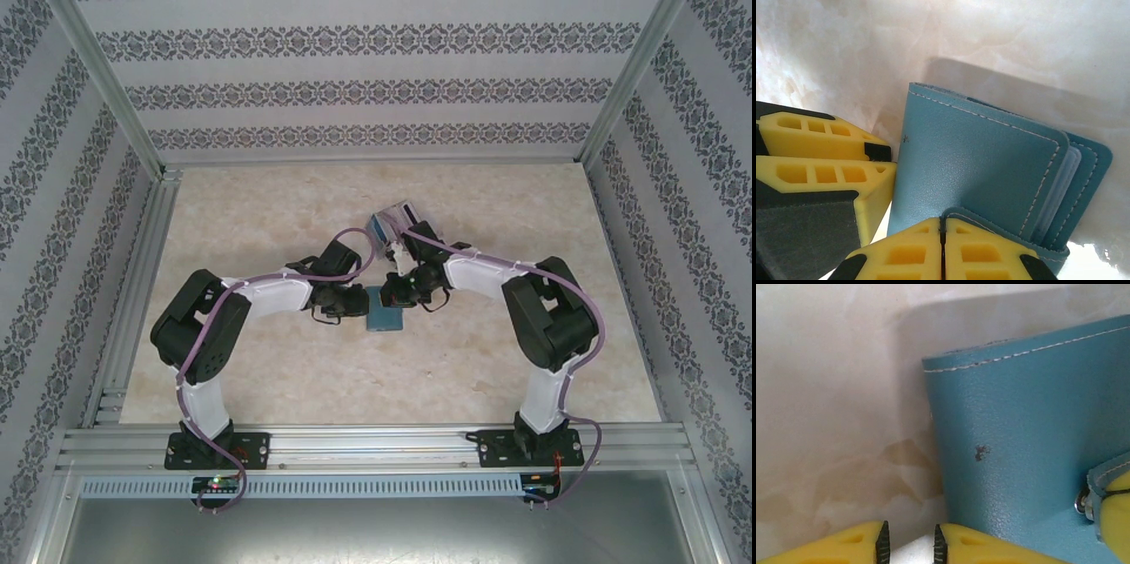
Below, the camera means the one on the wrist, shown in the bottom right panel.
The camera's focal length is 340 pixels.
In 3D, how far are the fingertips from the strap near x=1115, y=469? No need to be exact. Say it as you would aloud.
Sixty-two millimetres.
